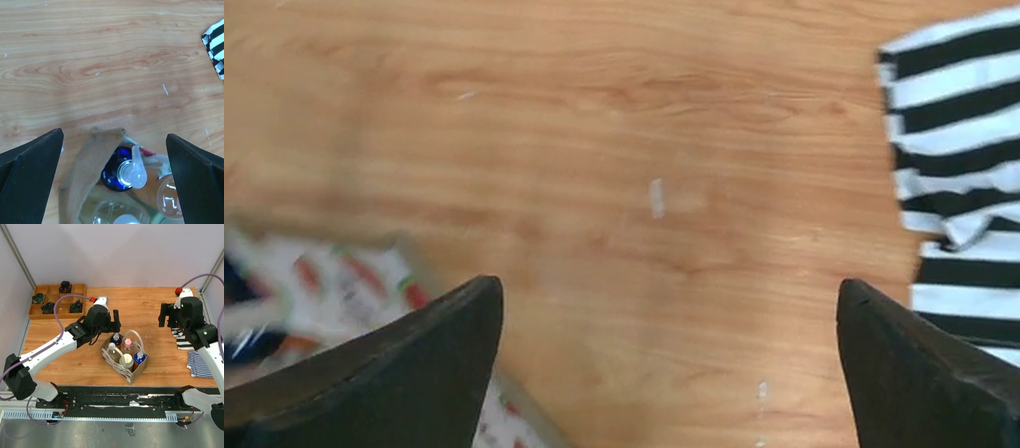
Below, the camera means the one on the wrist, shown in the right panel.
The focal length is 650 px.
The along-axis distance from the fingertips to the bag @ x=324, y=300 works out to 3.7in.
The lateral shift required before the jaws line up with the bag @ x=324, y=300 is 7.1in left.
